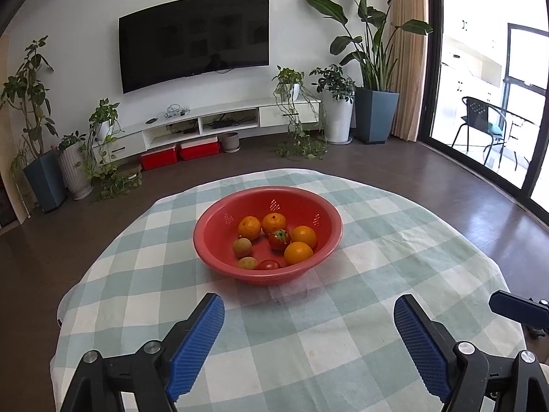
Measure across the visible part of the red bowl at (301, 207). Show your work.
True size ≈ 18.9 cm
Edges: (193, 236), (341, 236)
Apparent size = 341 - 193 = 148 px
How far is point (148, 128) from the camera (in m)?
1.516
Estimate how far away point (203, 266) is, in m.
0.326
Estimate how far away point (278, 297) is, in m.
0.289
